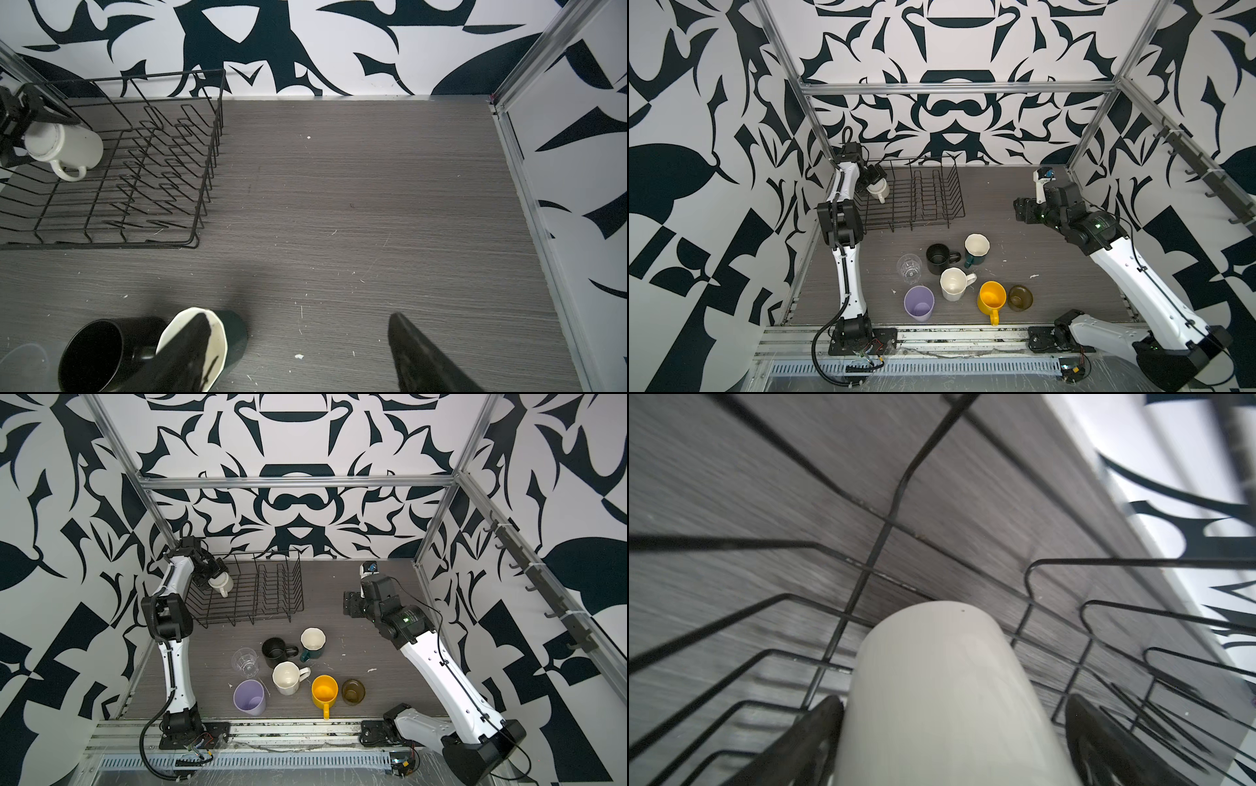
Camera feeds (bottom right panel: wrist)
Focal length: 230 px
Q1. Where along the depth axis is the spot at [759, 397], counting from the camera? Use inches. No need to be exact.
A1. The spot at [759, 397] sits about 4in away.

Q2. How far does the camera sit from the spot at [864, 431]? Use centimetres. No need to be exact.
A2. The camera is 12cm from the spot at [864, 431].

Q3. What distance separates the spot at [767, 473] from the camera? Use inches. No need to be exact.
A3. 4in or so.

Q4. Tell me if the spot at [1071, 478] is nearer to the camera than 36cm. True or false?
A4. True.

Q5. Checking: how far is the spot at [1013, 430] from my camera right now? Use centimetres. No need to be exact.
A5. Looks like 15cm.

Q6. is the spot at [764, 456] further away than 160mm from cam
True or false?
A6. False.

